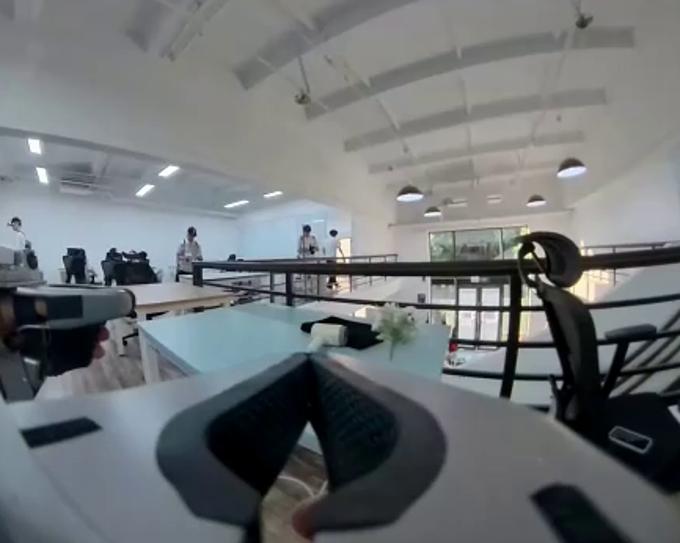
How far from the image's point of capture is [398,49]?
2.415m

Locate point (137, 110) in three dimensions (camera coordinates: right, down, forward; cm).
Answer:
(-210.0, -162.0, 159.8)

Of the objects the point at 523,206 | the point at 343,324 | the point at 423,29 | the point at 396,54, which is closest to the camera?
the point at 343,324

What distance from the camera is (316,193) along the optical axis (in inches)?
173.11

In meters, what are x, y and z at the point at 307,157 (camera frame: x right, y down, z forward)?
(-0.592, -2.112, 4.061)

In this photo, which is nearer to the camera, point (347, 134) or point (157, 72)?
point (157, 72)

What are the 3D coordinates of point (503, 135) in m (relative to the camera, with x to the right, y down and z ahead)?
(3.805, -2.913, 4.357)

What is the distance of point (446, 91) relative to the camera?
3293mm

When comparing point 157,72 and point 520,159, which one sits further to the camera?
point 520,159

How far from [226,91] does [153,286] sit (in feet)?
8.891

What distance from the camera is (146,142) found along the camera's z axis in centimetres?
177.4

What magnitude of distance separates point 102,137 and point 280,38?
2.319 m

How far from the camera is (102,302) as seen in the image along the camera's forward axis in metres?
0.144

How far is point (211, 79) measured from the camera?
7.253 feet

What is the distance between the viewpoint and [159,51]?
1.495 meters

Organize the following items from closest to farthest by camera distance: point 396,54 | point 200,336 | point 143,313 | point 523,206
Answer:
1. point 200,336
2. point 143,313
3. point 396,54
4. point 523,206

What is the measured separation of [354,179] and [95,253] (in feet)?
21.456

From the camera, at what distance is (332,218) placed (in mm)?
5585

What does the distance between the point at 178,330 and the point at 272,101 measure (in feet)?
12.536

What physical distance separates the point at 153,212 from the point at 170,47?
4.504 metres

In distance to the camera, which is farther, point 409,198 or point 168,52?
point 409,198

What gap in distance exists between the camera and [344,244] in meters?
5.843

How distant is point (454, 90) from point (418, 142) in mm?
1687
